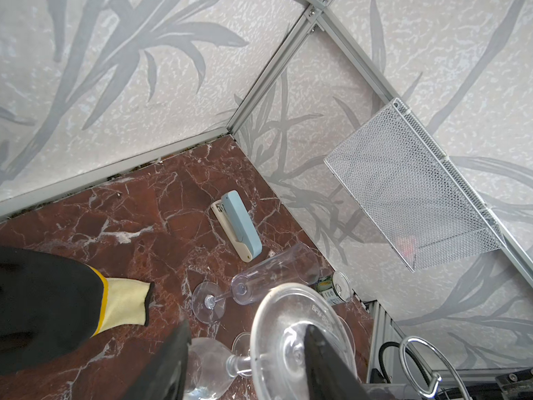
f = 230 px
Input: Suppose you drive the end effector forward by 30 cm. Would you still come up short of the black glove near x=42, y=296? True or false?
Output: false
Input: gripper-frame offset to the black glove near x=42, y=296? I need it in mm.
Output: left: 248 / down: 132 / forward: 149
